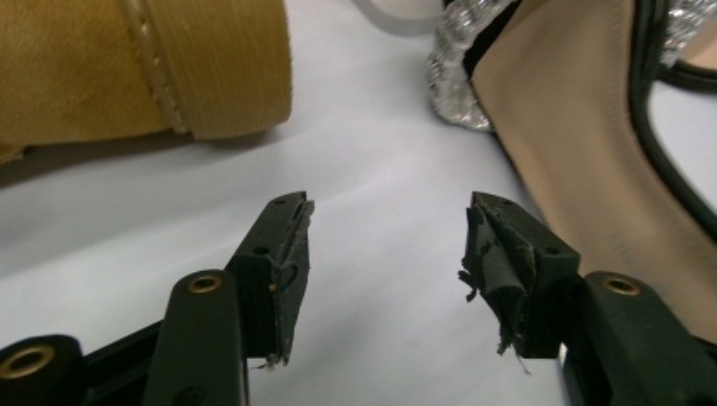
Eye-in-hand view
<question>Do you think the spot at 646,256 or the spot at 125,178 is closer to the camera?</question>
<answer>Going with the spot at 646,256.</answer>
<question>Do you think the spot at 21,183 or the spot at 273,383 is closer to the camera?</question>
<answer>Going with the spot at 273,383.</answer>
<question>Is the spot at 335,296 in excess of 0.32 meters from the lens?</question>
<answer>No.</answer>
